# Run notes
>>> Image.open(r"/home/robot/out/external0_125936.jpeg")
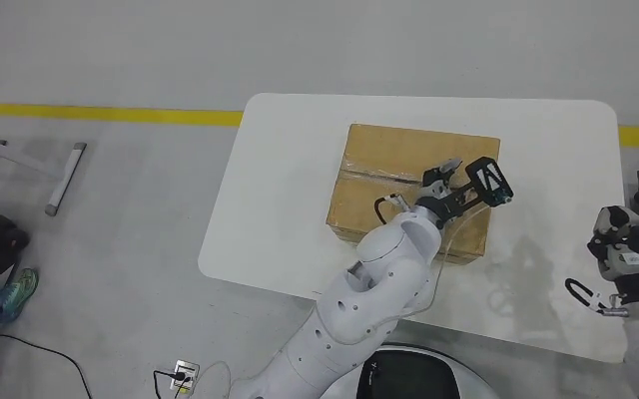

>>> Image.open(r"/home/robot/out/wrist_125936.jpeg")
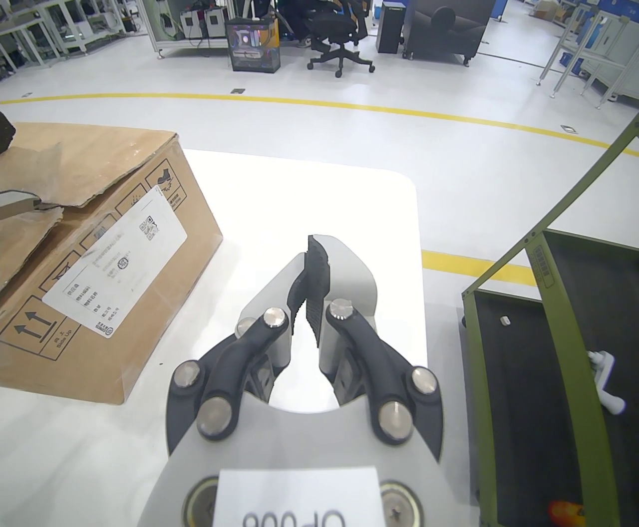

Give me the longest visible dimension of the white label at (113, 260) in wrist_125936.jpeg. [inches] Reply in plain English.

My estimate is 5.0 inches.

